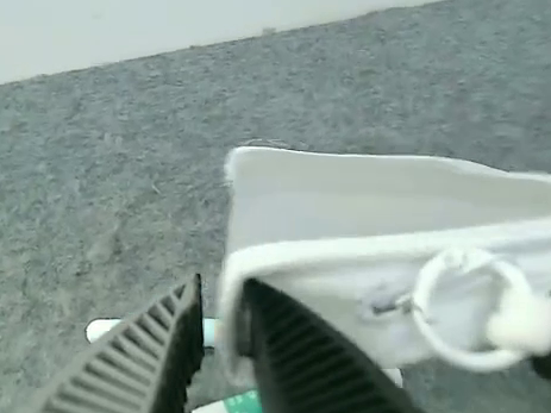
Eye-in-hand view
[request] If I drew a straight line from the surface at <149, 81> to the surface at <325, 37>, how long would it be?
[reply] around 0.124 metres
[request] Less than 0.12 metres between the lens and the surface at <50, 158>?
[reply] no
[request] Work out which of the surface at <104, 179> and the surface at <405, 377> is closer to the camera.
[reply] the surface at <405, 377>
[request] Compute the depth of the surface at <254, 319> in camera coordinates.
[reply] around 0.116 metres
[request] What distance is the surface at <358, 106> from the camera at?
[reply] around 0.314 metres
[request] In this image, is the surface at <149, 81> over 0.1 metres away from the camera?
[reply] yes
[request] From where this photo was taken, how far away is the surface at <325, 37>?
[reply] around 0.371 metres
